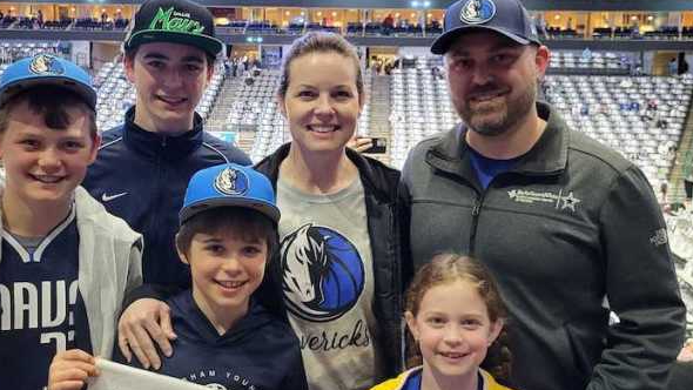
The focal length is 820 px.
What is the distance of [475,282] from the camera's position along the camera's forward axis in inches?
104

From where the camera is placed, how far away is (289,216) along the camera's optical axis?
9.97 ft

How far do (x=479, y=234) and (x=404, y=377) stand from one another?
0.56 m

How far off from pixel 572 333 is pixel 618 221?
1.38 feet

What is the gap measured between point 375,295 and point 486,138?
2.30 ft

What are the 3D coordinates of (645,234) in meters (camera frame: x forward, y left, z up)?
(2.81, -1.01, -0.13)

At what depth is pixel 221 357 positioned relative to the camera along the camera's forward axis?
2.72 meters

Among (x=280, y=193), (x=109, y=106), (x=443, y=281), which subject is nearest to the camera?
(x=443, y=281)

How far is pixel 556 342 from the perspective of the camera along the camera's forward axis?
2.86 meters

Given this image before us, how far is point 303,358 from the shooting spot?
2993 millimetres

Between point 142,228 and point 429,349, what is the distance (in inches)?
53.5

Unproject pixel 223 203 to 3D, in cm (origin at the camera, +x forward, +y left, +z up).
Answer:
(266, 40, -3)

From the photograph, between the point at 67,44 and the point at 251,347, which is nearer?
the point at 251,347

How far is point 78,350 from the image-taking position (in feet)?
8.22

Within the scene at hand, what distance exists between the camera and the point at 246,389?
270cm

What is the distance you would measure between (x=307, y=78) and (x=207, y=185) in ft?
1.79

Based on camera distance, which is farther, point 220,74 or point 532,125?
point 220,74

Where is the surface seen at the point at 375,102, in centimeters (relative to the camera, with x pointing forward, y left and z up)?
(3732, -130, 421)

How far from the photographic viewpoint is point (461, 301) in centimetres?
261

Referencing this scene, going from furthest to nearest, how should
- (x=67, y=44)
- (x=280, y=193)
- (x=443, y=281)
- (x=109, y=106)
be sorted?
(x=67, y=44) → (x=109, y=106) → (x=280, y=193) → (x=443, y=281)

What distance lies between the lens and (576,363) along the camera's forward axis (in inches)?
116

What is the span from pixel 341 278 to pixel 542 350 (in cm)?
74

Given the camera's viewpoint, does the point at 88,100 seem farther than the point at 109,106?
No
